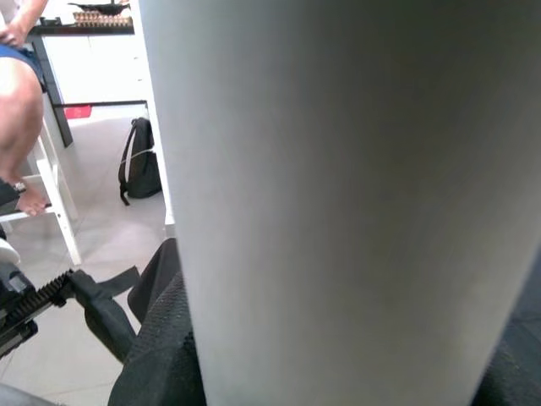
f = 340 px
**Question:** The leg near column 338, row 194 is how far from the camera in cm?
**Answer:** I'd say 4.7 centimeters.

**Question:** Quick one: the spot at column 184, row 279 or the spot at column 247, row 111, which is farther out from the camera?
**Answer:** The spot at column 184, row 279 sits farther back.

**Question:** how far between the spot at column 385, row 196 and the leg near column 338, row 194
Measure in cm.
**Answer:** Somewhere around 0.6 centimeters.

**Question:** At what distance from the camera does the spot at column 385, row 196 appear in cm?
**Answer:** The camera is 4.6 centimeters from the spot at column 385, row 196.

**Question:** Depth of the spot at column 193, row 260 from the viewer in cm?
**Answer:** It's about 6.1 centimeters away.

**Question:** How far is the spot at column 245, row 348 from me, looking through this camera in cm?
**Answer:** It's 6.1 centimeters away.

**Question:** The spot at column 456, row 276: less than 2 centimeters from camera? Answer yes or no.
**Answer:** No.

